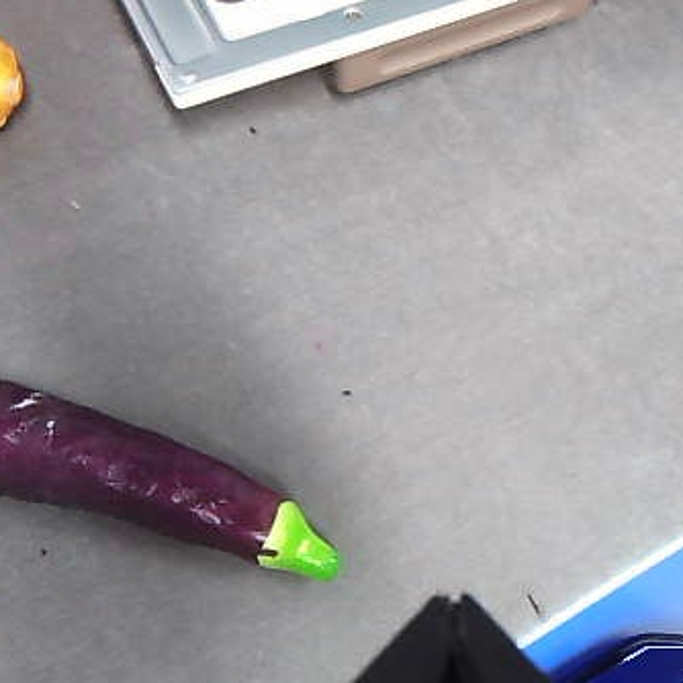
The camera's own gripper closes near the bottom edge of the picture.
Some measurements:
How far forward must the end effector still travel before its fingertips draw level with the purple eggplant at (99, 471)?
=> about 7.5 inches
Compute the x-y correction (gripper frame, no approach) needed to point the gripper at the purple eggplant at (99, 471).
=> 4.8 inches to the left; 2.0 inches down
